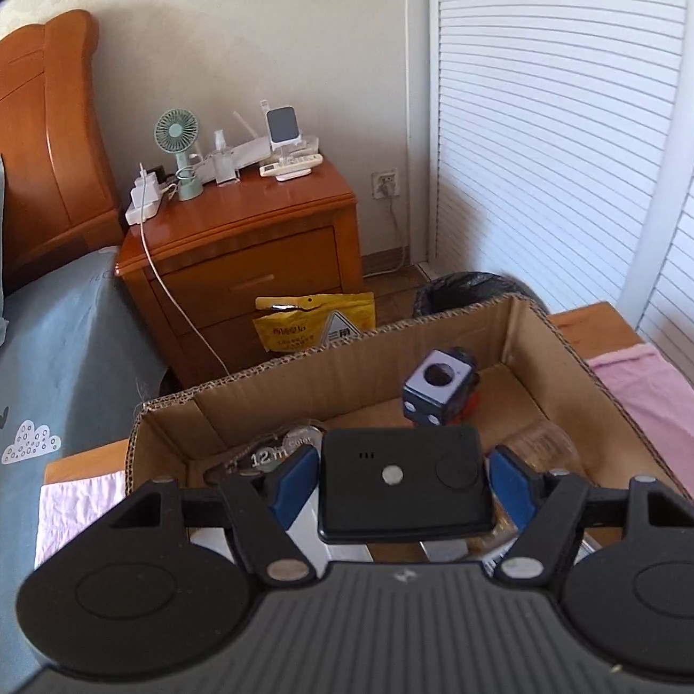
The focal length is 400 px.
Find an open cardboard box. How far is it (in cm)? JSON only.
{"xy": [581, 369], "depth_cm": 20.2}
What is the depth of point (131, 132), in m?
0.676
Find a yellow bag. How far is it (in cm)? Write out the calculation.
Pixel: (314, 321)
Edges: (254, 326), (376, 319)
Size in the image = sqrt((376 - 254)^2 + (326 - 319)^2) = 122 px
Real size: about 25.5 cm
Depth = focal length * real size / size in the image = 400 * 25.5 / 122 = 83.6 cm
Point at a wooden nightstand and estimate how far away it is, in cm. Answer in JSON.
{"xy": [239, 251], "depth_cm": 66.7}
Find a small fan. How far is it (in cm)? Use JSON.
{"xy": [178, 134], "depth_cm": 63.7}
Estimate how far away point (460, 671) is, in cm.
3.8
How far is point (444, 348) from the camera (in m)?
0.252
